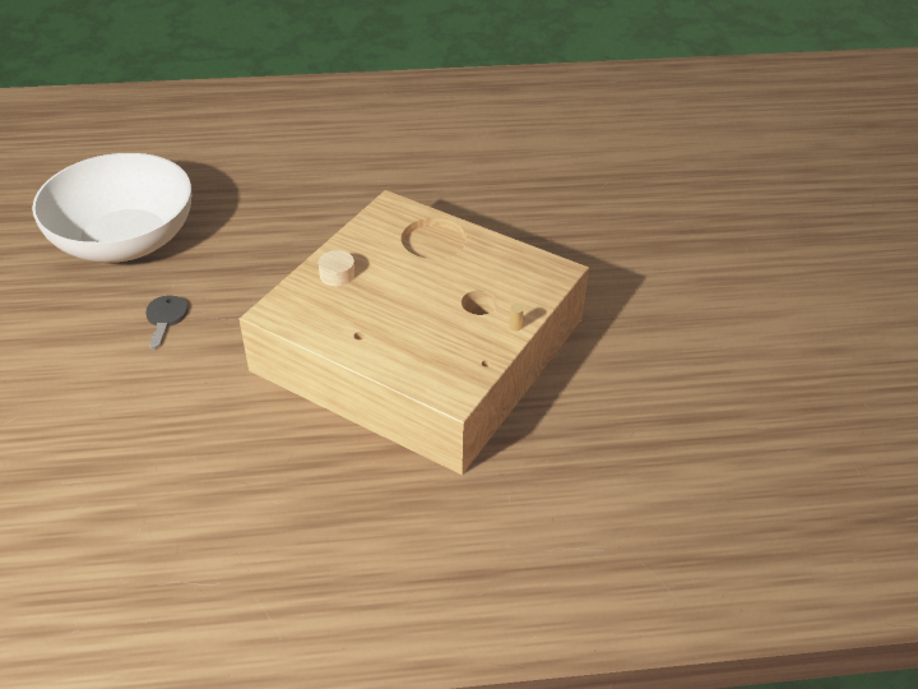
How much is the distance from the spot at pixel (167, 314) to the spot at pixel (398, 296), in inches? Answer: 5.8
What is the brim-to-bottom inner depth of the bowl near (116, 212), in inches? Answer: 1.2
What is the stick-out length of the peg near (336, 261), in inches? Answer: 0.4
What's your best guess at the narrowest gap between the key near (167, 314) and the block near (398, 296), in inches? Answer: 2.3
